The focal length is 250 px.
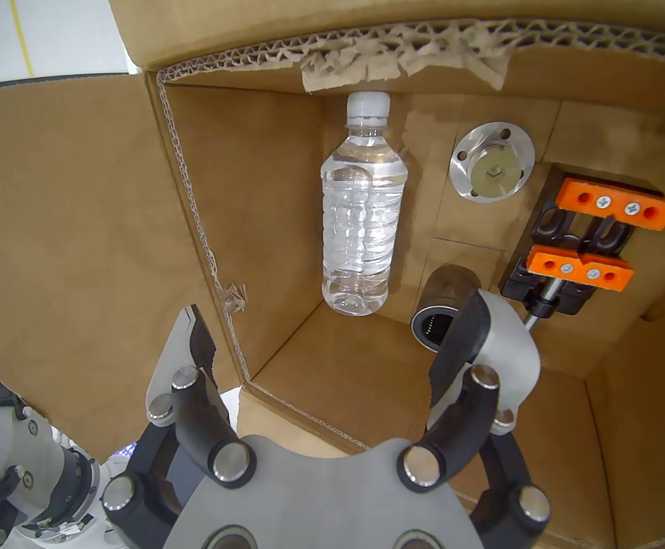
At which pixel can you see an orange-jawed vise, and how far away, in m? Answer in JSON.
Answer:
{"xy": [579, 249], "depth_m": 0.176}

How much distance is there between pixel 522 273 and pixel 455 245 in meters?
0.057

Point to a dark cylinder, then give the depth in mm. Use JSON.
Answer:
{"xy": [440, 301], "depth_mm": 198}

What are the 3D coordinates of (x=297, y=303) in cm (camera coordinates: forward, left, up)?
(26.4, 3.7, -3.3)

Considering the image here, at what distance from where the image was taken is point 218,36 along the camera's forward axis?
82mm

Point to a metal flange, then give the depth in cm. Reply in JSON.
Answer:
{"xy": [493, 168], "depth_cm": 18.6}

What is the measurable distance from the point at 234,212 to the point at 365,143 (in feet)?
0.349

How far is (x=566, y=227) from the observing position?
0.571 ft

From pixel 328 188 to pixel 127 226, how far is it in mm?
136

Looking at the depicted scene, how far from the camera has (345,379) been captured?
0.231m

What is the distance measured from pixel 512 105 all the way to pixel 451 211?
3.35 inches

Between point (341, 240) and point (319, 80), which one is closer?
point (319, 80)

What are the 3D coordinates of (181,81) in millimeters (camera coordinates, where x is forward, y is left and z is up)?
(118, 74, 93)

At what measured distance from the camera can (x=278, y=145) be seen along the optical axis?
19.5cm

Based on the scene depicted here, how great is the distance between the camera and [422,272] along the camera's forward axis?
0.263 metres

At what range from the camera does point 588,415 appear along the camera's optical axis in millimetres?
203

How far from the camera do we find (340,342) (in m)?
0.265

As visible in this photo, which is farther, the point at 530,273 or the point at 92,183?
the point at 530,273

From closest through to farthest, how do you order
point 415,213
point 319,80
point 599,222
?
1. point 319,80
2. point 599,222
3. point 415,213

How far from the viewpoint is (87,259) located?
0.128 meters

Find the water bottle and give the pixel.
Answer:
(362, 207)
